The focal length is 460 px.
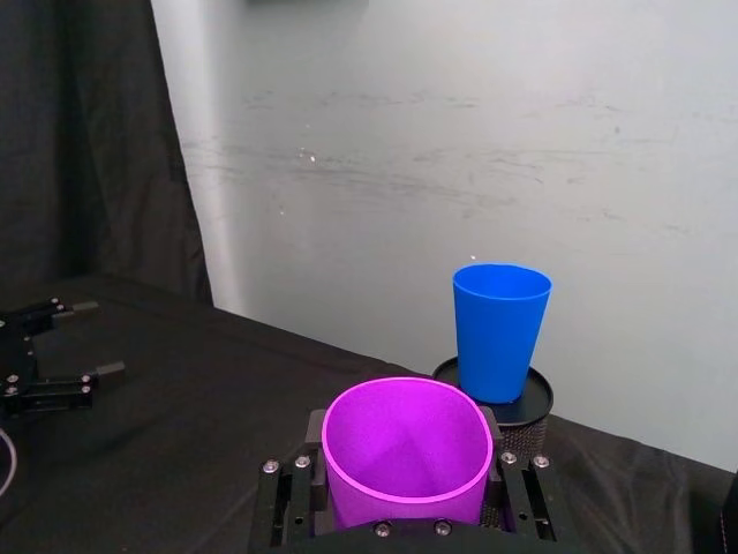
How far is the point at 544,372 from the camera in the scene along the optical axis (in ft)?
2.468

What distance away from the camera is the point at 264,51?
2.688 ft

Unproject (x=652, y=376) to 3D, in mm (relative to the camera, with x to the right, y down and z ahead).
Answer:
(421, 147, 668)

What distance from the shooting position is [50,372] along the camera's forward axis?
519 mm

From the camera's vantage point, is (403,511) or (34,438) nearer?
(403,511)

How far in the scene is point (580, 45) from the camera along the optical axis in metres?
0.577

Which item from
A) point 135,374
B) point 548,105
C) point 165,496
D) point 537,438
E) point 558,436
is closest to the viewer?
point 537,438

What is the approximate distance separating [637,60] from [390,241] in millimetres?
443

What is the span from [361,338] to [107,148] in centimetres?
59.2

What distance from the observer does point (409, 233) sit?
2.602 feet

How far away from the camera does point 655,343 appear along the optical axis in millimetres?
650

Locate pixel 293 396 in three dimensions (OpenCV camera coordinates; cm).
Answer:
(-7.8, 12.4, 47.3)

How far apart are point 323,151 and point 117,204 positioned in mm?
400

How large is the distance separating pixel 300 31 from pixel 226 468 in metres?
0.699

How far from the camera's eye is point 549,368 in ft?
2.447

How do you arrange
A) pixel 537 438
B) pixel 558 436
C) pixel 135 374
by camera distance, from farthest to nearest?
pixel 135 374, pixel 558 436, pixel 537 438

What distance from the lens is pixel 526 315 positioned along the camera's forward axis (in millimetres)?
275

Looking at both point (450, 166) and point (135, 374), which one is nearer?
point (135, 374)

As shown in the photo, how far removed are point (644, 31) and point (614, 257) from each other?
0.939 feet

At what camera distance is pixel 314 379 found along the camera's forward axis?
500 millimetres

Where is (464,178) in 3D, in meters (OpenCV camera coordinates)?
(0.151, -0.156, 0.713)

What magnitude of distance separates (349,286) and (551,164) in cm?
43.2

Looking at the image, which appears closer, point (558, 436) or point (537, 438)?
point (537, 438)
